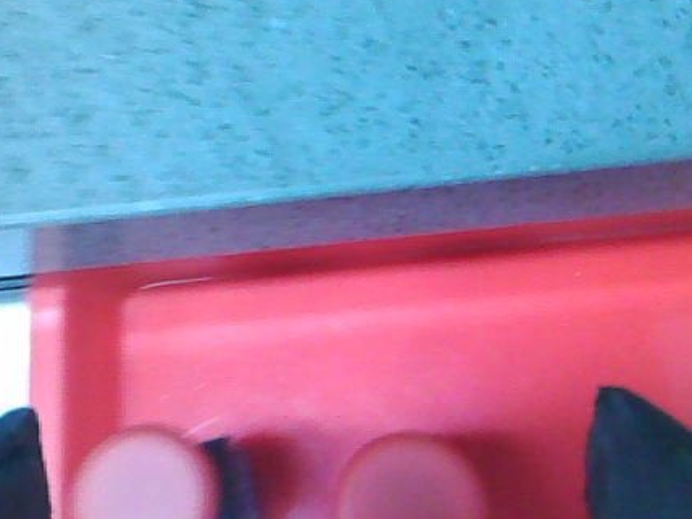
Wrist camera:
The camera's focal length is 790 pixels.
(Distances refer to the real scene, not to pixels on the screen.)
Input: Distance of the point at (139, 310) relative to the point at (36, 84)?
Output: 4.0 inches
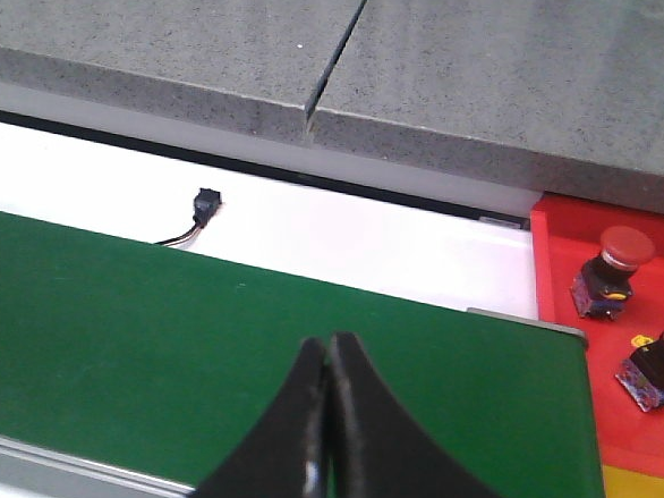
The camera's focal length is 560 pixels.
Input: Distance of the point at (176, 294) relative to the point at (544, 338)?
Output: 9.4 inches
